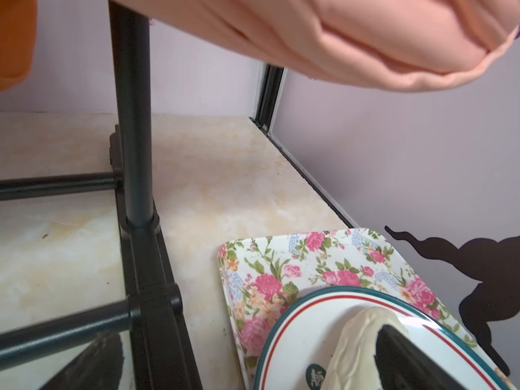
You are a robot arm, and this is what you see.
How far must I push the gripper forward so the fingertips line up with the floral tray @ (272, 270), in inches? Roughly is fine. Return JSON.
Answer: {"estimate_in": 6}
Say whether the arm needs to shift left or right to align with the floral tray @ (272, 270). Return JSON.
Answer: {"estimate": "right"}
